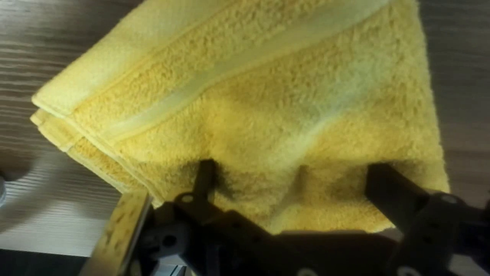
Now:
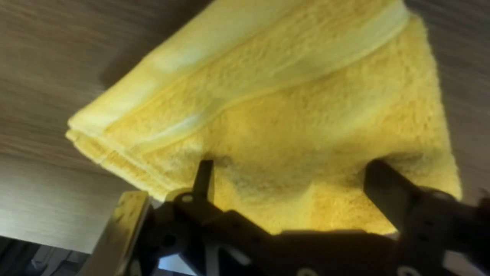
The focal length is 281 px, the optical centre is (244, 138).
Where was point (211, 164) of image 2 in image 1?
moved
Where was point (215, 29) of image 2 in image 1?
out of view
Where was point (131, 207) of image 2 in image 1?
on the gripper
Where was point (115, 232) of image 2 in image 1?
on the gripper
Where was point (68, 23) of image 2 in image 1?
out of view
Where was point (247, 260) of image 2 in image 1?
on the gripper
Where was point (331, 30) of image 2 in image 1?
out of view
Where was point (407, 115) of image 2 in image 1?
moved
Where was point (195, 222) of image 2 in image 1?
on the gripper
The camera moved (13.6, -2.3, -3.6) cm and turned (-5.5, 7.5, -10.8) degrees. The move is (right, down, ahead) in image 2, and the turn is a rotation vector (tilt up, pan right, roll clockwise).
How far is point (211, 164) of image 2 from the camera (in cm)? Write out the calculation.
Same point in image 1: it moved, so can't triangulate
Estimated depth ≈ 14.3 cm
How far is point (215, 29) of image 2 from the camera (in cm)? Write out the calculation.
Same point in image 1: out of view, so can't triangulate
Estimated depth ≈ 11.3 cm
